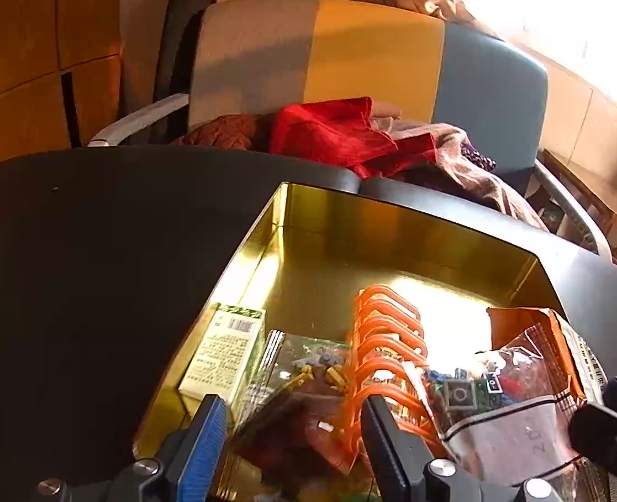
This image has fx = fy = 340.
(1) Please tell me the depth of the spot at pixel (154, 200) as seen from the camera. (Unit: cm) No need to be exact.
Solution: About 40 cm from the camera.
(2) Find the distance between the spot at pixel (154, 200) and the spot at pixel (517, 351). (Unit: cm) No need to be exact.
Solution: Just about 41 cm.
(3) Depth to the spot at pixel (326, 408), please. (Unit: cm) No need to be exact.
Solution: Depth: 15 cm.
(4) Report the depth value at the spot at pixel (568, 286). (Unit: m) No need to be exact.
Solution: 0.37 m or so.
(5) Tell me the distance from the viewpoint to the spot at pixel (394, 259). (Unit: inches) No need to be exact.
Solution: I'd say 13 in.
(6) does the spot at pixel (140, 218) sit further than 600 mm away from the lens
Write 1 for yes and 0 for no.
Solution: 0
